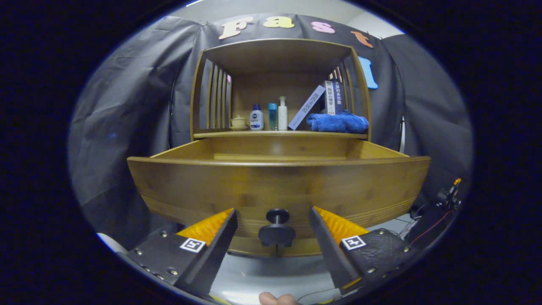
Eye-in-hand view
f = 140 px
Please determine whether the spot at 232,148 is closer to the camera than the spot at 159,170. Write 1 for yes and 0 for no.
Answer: 0
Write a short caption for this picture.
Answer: Gripper facing a wooden cabinet's open drawer
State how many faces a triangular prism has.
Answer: A triangular prism has five faces.
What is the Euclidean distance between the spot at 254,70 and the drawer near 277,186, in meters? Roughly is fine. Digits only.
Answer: 0.73
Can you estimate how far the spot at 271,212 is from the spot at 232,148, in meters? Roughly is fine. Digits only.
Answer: 0.33
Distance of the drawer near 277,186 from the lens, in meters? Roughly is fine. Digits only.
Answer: 0.14
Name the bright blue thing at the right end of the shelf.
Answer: It is a bunched-up piece of blue cloth, like a towel.
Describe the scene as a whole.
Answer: A wooden cabinet with a pulled-out drawer stands in front of dark fabric, with bottles, a blue cloth and book-like items on its shelf. Colourful letters hang on the backdrop above it. The two jaws of a gripper reach in from the bottom of the fisheye view.
